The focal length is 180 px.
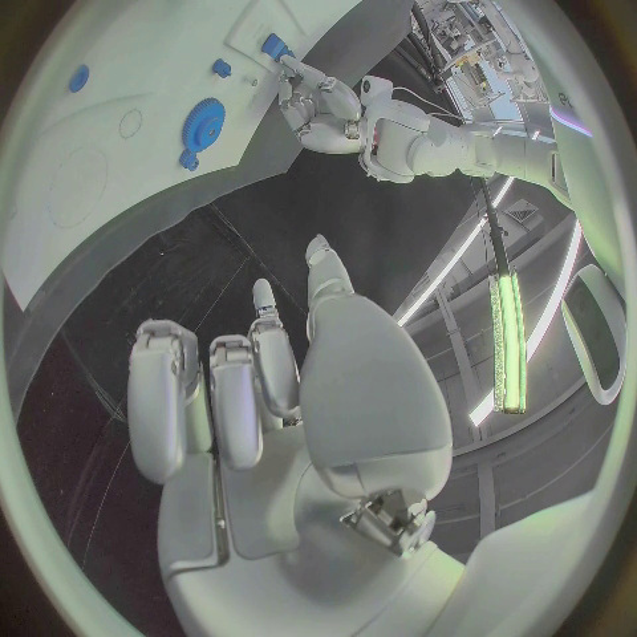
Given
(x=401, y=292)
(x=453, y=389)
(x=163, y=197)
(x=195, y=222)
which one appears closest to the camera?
(x=163, y=197)

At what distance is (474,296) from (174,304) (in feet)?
11.90

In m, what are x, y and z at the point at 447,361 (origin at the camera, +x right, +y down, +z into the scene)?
(2.047, 0.531, 2.243)

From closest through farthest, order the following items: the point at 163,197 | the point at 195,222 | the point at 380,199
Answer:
the point at 163,197 → the point at 195,222 → the point at 380,199

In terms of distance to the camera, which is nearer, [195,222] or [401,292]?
[195,222]

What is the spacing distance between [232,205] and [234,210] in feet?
0.08

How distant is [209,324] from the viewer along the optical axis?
0.73 metres

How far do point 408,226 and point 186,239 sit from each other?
4.302 ft

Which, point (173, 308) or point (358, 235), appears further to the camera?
point (358, 235)

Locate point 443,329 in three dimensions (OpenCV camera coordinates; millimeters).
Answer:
(2107, 152, 2438)

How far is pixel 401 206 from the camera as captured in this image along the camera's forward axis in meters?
1.02

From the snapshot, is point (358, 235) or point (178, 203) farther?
point (358, 235)

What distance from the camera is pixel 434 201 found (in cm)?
103.9

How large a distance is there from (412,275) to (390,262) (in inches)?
9.99

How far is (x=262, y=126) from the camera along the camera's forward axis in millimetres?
276

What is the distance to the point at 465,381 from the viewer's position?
1.66 m

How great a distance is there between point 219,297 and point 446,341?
116.98 inches

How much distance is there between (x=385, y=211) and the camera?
1020 millimetres

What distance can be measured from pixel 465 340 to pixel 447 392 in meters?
0.67

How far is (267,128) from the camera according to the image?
0.971 ft

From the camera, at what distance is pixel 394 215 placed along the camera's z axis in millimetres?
1045

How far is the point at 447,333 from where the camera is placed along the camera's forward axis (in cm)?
214.9

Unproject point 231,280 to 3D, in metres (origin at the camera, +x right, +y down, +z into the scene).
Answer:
(-0.392, -0.144, 0.804)
